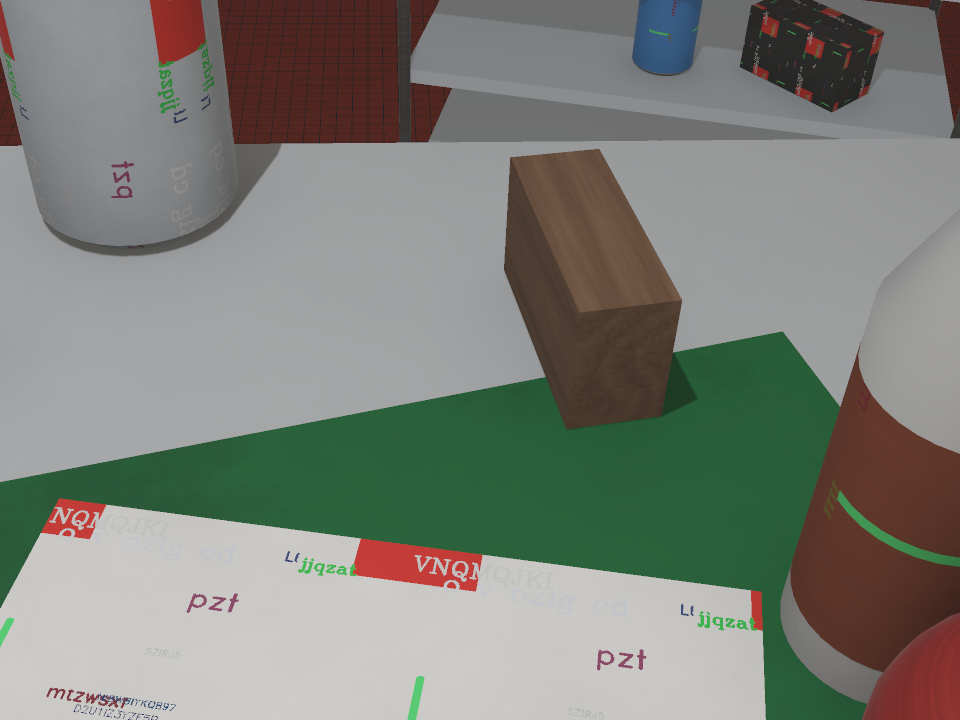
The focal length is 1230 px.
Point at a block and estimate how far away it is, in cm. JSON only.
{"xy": [589, 288], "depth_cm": 37.6}
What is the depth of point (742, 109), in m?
1.282
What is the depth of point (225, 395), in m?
0.409
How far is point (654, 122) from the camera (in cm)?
156.6
